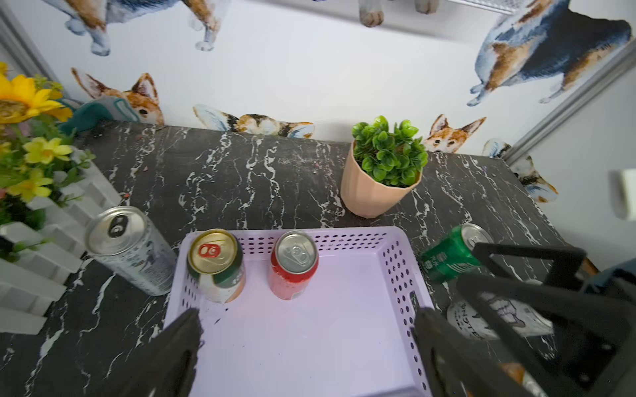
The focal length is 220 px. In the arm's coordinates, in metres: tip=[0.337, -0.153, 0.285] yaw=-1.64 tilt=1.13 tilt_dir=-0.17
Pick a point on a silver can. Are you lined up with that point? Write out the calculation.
Silver can: pixel (124, 242)
Spot straight below the gripper: (271, 359)
Gap right in the image ≈ -0.166 m
Gap up in the image ≈ 0.086 m
Image right, in the arm's axes = (cos(yaw), sin(yaw)) = (cos(-1.64), sin(-1.64)) = (-0.069, -0.998)
Image up, in the arm's axes = (-sin(yaw), cos(yaw)) = (0.998, -0.069)
Move = gap right * image right + gap up * image up = -0.166 * (-0.069, -0.998) + 0.086 * (0.998, -0.069) = (0.097, 0.160) m
New position = tip + move = (0.337, -0.153) + (0.097, 0.160) = (0.434, 0.007) m
Distance to move = sqrt(0.097^2 + 0.160^2) = 0.187 m
Lined up (within 0.02 m)? 0.187 >= 0.02, so no
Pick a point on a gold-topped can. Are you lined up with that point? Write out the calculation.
Gold-topped can: pixel (215, 257)
Spot straight below the gripper: (271, 359)
Gap right in the image ≈ -0.081 m
Gap up in the image ≈ 0.088 m
Image right, in the arm's axes = (cos(yaw), sin(yaw)) = (cos(-1.64), sin(-1.64)) = (-0.069, -0.998)
Image up, in the arm's axes = (-sin(yaw), cos(yaw)) = (0.998, -0.069)
Move = gap right * image right + gap up * image up = -0.081 * (-0.069, -0.998) + 0.088 * (0.998, -0.069) = (0.093, 0.075) m
New position = tip + move = (0.337, -0.153) + (0.093, 0.075) = (0.430, -0.078) m
Distance to move = sqrt(0.093^2 + 0.075^2) = 0.119 m
Lined up (within 0.02 m)? 0.119 >= 0.02, so no
